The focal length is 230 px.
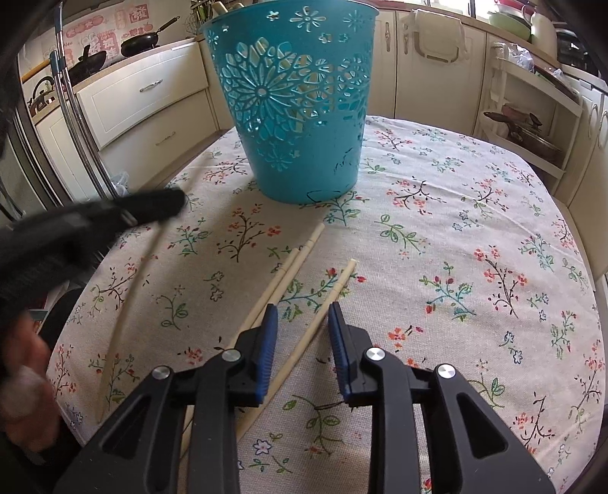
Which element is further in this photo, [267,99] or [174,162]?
[174,162]

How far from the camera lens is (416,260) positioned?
0.144 meters

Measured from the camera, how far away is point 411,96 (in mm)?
731

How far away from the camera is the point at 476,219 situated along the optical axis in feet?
0.530

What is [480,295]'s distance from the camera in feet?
0.393

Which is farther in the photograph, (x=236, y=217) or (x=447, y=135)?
(x=447, y=135)

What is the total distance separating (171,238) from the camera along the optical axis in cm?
18.1

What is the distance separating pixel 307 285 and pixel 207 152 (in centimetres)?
24.7

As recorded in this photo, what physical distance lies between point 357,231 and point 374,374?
11.2 cm

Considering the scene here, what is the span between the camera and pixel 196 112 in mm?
1111

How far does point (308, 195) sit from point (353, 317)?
0.104 meters

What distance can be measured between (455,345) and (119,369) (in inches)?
8.27

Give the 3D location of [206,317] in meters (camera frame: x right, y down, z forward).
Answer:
(-0.060, 0.039, 0.133)

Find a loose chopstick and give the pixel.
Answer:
(326, 304)

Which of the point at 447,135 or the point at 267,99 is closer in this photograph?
the point at 267,99

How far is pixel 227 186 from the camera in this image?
220 millimetres

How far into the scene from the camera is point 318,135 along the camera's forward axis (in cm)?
14.1

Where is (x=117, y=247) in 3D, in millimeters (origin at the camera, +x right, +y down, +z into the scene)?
(-188, -8, 181)
